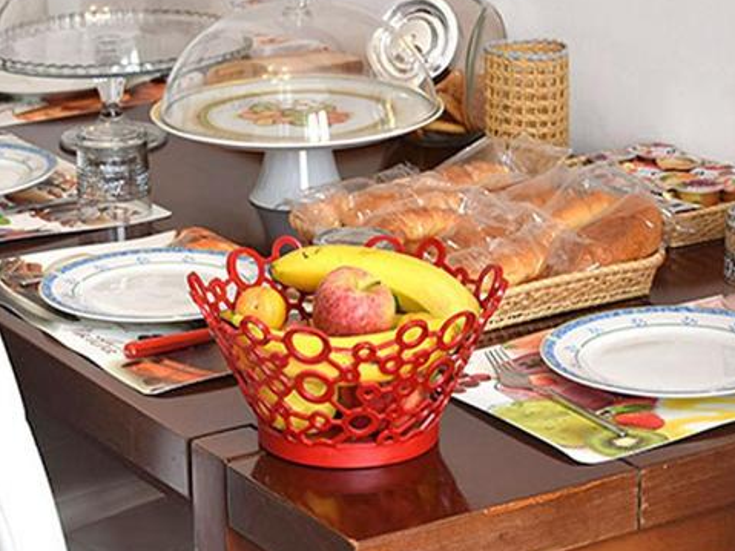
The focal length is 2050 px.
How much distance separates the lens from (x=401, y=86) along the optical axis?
2162mm

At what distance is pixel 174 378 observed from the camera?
168cm

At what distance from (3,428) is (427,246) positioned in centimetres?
36

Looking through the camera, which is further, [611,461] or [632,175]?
[632,175]

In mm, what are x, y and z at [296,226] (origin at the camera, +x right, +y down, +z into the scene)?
(-67, -46, 1943)

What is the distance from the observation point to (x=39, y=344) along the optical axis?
178 centimetres

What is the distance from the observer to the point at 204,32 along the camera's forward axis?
2.23 meters

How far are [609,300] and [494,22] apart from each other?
2.10 ft

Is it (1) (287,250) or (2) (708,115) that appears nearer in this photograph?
(1) (287,250)

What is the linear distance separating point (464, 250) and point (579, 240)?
11 cm

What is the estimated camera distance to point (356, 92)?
2156 mm

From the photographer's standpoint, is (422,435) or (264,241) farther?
(264,241)

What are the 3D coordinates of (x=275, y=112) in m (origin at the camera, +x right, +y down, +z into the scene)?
(-0.09, -0.17, 2.11)

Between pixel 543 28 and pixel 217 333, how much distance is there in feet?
3.30

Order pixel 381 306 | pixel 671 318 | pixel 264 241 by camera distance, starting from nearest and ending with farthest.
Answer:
1. pixel 381 306
2. pixel 671 318
3. pixel 264 241

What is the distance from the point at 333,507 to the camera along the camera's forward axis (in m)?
1.41

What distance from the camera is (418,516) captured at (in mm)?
1392

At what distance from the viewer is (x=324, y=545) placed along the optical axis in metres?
1.39

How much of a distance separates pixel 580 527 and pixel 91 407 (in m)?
0.47

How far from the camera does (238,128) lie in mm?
2098

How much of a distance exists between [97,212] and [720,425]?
0.86m

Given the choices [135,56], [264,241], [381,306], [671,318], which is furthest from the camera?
[135,56]

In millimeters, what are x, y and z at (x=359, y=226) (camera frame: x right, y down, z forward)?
(-7, -45, 1895)
